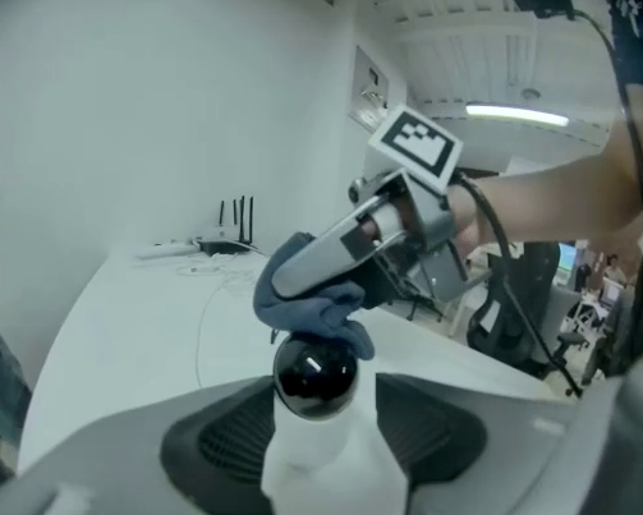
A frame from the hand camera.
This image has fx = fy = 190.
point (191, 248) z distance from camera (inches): 27.0
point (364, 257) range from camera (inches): 5.0
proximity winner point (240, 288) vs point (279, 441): point (279, 441)
